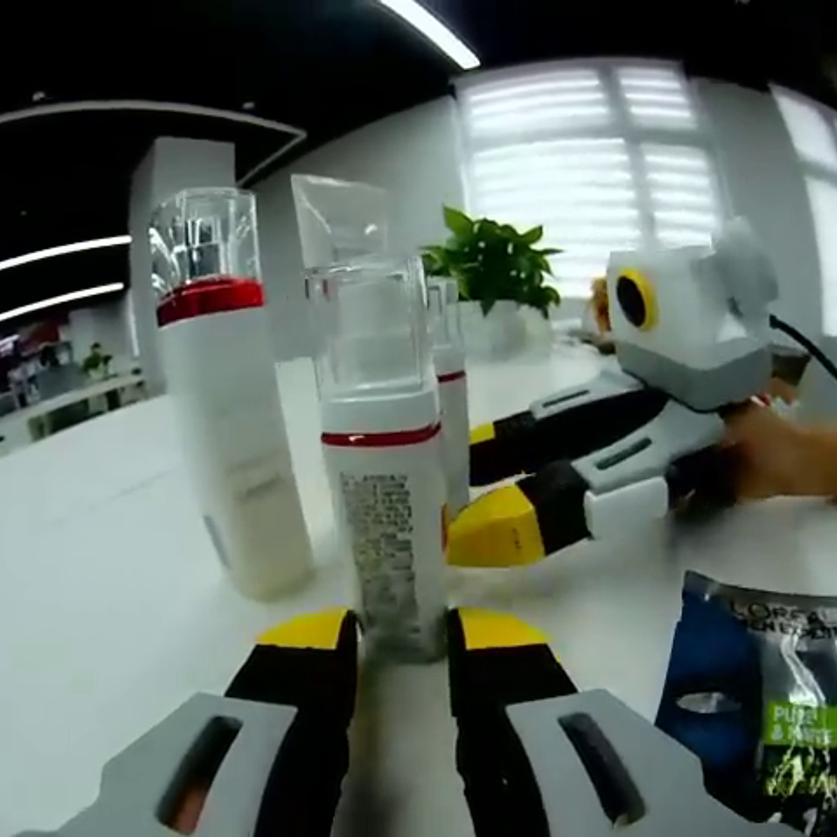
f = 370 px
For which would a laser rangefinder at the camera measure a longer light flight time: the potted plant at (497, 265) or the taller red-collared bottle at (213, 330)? The potted plant.
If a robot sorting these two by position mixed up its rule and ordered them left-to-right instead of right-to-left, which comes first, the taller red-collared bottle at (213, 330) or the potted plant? The taller red-collared bottle.
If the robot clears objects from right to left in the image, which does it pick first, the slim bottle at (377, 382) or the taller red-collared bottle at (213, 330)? The slim bottle.
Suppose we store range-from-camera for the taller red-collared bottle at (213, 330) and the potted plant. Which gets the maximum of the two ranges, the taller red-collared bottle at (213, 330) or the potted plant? The potted plant.
